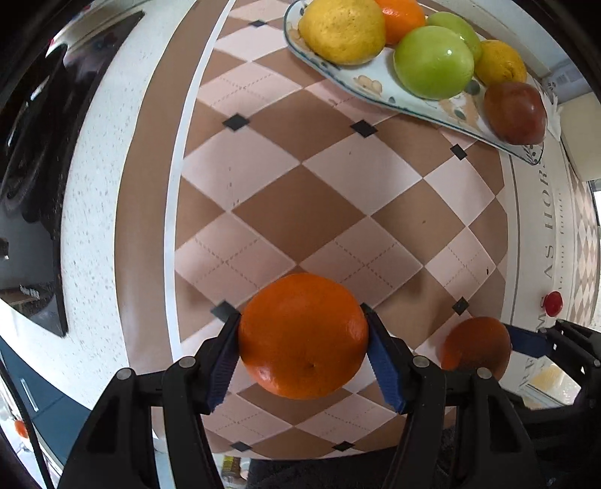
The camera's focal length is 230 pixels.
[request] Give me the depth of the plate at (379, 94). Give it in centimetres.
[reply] 11.9 cm
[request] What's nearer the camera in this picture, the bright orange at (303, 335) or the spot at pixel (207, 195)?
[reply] The bright orange at (303, 335)
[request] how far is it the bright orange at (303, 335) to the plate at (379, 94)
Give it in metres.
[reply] 0.151 m
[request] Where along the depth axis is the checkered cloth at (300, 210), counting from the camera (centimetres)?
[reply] 13.2 cm
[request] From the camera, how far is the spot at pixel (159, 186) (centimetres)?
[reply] 12.5 cm
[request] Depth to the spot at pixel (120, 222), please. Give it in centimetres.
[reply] 12.3 cm
